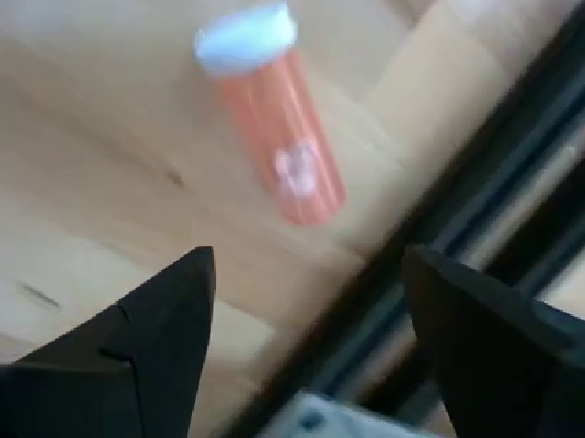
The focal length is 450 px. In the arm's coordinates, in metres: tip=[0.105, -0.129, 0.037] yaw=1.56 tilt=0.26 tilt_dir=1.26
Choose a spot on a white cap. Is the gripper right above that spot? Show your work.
White cap: at (247, 39)
Where the gripper would land: (273, 186)
Error right in the image ≈ -0.009 m
Error up in the image ≈ 0.050 m
Image right, in the arm's axes = (cos(yaw), sin(yaw)) = (cos(1.56), sin(1.56)) = (0.011, 1.000)
Image up, in the arm's axes = (-sin(yaw), cos(yaw)) = (-1.000, 0.011)
Move = error right × image right + error up × image up = -0.009 × (0.011, 1.000) + 0.050 × (-1.000, 0.011) = (-0.050, -0.008) m
Goal = tip + move = (0.105, -0.129) + (-0.050, -0.008) = (0.055, -0.137) m
Length of the move = √((-0.050)² + (-0.008)²) = 0.051 m
Lined up (within 0.02 m)? 0.051 ≥ 0.02, so no
